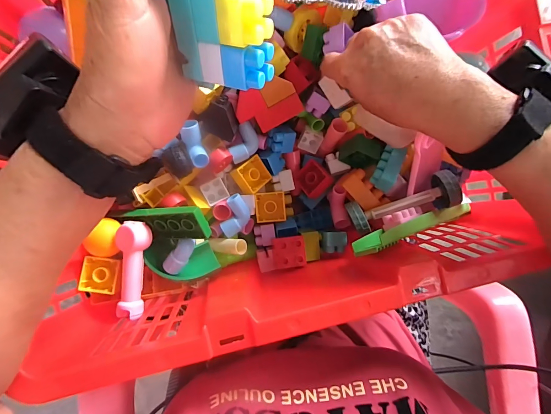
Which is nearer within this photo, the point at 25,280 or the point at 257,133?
the point at 25,280

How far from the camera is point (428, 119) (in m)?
0.228

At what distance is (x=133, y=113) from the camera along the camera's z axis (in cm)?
16.5

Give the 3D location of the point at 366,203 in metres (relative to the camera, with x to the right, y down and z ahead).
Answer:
(0.097, -0.004, 0.340)

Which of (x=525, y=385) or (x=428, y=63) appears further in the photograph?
(x=525, y=385)

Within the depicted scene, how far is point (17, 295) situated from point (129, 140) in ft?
0.359

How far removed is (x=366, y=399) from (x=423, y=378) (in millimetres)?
59

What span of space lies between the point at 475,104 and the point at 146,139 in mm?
212

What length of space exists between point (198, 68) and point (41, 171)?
10.3 centimetres

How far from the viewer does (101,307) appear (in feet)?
1.017

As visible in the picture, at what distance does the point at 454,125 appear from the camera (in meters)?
0.221

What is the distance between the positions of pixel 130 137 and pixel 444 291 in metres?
0.247

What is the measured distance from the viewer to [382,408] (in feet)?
0.816

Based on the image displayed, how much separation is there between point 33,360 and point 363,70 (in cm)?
31.8

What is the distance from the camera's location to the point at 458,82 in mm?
216

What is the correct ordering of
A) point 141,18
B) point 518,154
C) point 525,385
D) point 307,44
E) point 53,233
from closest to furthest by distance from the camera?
point 141,18 < point 53,233 < point 518,154 < point 307,44 < point 525,385

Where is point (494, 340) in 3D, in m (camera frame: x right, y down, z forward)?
(0.276, 0.167, 0.399)

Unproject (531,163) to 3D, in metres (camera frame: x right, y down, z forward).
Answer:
(0.174, -0.030, 0.215)

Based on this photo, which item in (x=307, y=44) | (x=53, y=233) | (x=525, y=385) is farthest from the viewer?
(x=525, y=385)

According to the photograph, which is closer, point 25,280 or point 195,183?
point 25,280

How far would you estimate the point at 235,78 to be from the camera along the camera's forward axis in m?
0.185

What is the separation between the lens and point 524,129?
199 millimetres

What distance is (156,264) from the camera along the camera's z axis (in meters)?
0.309
